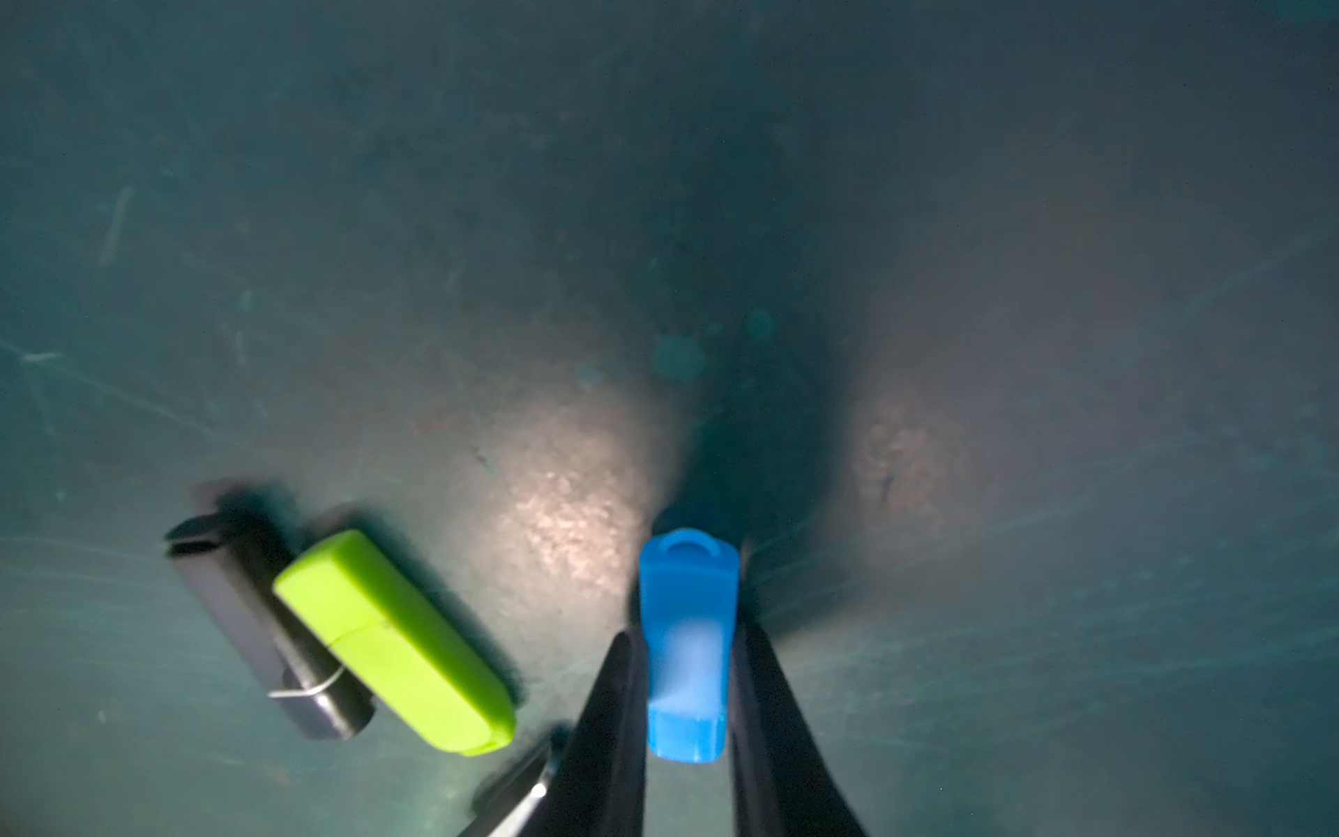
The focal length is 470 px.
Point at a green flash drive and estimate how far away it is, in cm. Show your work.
Pixel: (374, 620)
Opposite edges: (307, 551), (496, 749)
Size in the image = sqrt((496 - 307)^2 + (749 - 551)^2) = 274 px
Physical size: about 5.8 cm
Depth = focal length * physical size / size in the image = 470 * 5.8 / 274 = 9.9 cm
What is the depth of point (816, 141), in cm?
6.1
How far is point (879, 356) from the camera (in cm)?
7.1
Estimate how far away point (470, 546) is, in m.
0.09
